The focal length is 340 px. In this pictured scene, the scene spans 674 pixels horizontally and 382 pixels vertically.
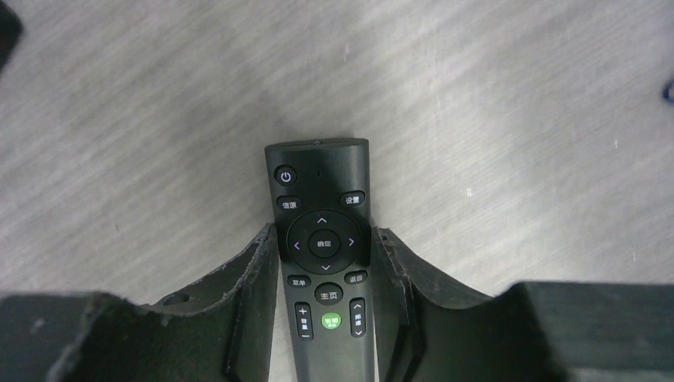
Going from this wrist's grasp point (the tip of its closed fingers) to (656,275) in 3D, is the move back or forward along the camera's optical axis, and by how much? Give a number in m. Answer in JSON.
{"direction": "forward", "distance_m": 0.033}

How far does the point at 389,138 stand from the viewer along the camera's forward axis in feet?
0.464

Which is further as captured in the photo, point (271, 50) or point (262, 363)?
point (271, 50)

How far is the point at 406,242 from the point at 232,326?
11.0 cm

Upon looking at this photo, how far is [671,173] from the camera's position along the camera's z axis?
160mm

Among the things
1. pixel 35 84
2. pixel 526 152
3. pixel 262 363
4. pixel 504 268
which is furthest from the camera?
pixel 504 268

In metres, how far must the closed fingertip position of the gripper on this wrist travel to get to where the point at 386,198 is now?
0.029

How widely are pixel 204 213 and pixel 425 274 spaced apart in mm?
98

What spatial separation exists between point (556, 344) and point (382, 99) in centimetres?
11.6

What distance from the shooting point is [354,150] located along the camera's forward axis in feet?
0.413

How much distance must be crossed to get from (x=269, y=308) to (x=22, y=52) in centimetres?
12.3

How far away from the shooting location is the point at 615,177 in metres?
0.158

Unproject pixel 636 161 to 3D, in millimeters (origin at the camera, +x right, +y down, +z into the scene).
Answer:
(138, -14, 156)

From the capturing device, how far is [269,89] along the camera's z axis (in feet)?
0.427

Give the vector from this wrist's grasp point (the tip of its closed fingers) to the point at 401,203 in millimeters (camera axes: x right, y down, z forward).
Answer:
(32, -13, 3)

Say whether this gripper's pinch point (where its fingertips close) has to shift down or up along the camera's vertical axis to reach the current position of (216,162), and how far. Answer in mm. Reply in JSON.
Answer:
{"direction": "up", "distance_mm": 30}

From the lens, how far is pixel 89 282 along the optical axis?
0.153 m

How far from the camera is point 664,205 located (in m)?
0.166

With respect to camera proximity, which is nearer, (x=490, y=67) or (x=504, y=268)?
(x=490, y=67)

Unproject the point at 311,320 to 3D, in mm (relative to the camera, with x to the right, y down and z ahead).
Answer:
(-11, 57, 152)

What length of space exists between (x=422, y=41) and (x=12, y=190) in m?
0.171

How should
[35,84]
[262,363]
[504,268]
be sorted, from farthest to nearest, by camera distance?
1. [504,268]
2. [35,84]
3. [262,363]

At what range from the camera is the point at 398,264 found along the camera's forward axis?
0.098 metres

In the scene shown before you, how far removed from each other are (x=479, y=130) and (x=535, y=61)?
0.033m

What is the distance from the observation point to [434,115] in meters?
0.140

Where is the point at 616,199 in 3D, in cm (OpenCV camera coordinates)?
(13.4, 0.4, 16.2)

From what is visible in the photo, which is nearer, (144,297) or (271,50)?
(271,50)
